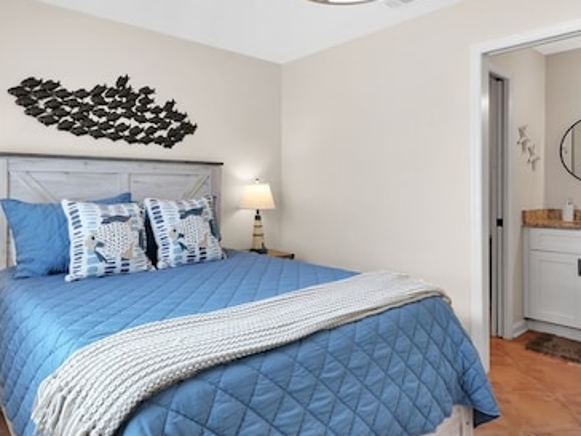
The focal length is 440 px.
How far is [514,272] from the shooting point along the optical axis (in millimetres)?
3775

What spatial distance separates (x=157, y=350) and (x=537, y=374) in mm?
2720

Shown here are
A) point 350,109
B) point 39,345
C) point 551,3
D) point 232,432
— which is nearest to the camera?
point 232,432

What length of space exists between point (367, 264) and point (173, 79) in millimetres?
2171

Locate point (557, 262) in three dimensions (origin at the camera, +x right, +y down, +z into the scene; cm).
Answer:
(215, 34, 372)

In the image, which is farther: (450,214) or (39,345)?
(450,214)

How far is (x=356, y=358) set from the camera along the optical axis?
1.60 meters

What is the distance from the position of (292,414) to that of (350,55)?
300cm

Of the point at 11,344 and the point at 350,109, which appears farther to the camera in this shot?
the point at 350,109

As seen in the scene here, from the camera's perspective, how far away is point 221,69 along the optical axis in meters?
3.81

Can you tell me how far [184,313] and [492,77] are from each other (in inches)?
124

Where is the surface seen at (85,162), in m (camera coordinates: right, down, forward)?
(-1.43, -0.40, 3.01)

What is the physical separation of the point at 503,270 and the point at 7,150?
12.4 ft

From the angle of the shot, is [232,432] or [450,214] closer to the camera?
[232,432]

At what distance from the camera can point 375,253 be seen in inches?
139

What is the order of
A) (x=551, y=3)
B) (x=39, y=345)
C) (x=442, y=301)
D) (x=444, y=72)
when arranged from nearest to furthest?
1. (x=39, y=345)
2. (x=442, y=301)
3. (x=551, y=3)
4. (x=444, y=72)

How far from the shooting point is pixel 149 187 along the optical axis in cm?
334

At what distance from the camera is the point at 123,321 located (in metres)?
1.62

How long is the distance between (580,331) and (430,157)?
6.28ft

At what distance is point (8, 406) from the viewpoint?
1.82m

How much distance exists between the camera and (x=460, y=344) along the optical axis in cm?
204

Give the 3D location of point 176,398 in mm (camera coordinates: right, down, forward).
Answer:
(-296, 457, 1170)

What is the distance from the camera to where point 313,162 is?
4012 millimetres
